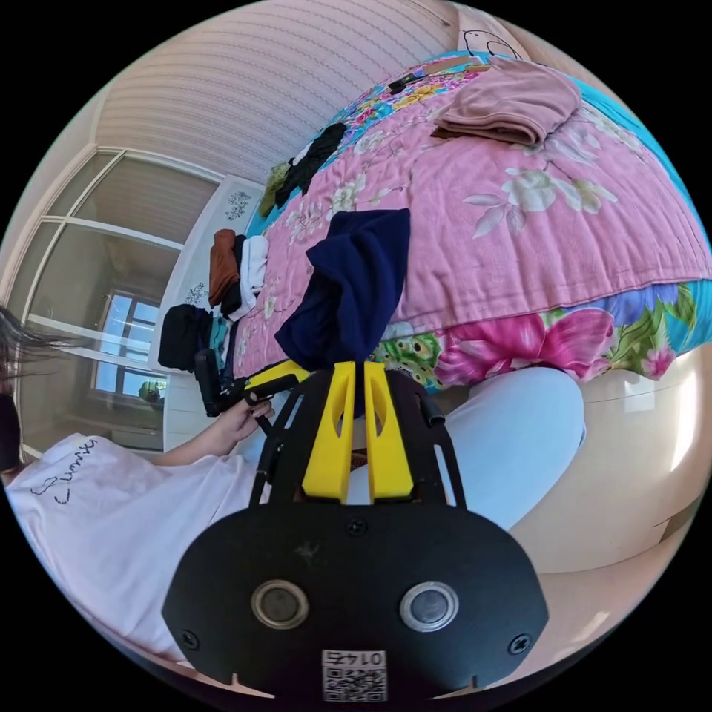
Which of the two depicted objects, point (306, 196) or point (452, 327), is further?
point (306, 196)

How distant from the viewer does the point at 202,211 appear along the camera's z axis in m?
1.137

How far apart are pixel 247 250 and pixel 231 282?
0.529 ft

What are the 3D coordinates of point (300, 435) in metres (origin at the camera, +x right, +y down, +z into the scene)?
(-0.022, 0.027, 0.075)

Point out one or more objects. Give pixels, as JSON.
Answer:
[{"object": "folded dusty-pink cloth", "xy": [511, 101]}, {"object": "shirt", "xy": [351, 292]}]

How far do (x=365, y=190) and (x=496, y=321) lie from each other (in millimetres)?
419

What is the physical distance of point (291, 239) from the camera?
63.8 centimetres

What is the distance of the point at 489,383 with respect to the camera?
23.0cm

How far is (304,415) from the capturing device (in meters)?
0.083

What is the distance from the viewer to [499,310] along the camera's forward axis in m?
0.193

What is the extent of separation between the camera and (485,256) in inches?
7.68

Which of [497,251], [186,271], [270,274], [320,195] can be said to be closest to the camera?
[497,251]

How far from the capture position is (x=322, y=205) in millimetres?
534

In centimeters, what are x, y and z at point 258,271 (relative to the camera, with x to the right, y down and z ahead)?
(-40.2, -37.2, 73.9)

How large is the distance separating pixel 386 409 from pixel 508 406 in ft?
0.568

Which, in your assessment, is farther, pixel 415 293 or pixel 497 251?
pixel 415 293

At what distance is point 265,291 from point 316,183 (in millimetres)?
449

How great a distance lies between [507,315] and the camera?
18.8 centimetres
